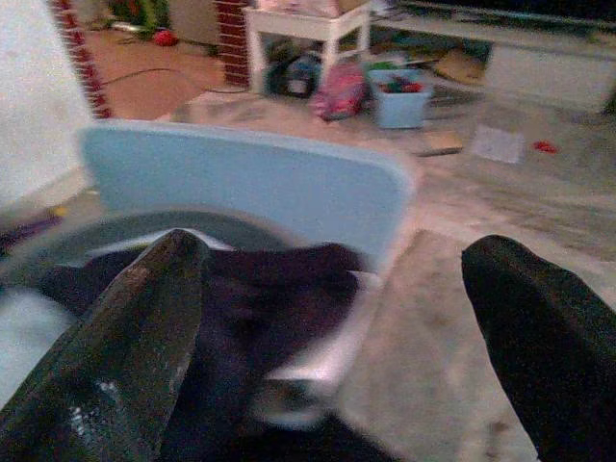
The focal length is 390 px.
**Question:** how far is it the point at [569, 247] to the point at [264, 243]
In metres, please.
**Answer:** 1.187

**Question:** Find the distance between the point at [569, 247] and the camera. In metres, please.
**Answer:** 1.207

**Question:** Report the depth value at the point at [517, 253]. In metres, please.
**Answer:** 0.084

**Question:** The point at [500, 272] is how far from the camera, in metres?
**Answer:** 0.083

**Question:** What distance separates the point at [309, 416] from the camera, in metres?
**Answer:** 0.234

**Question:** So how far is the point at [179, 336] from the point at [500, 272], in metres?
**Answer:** 0.070

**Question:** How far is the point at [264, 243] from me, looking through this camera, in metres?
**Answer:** 0.383

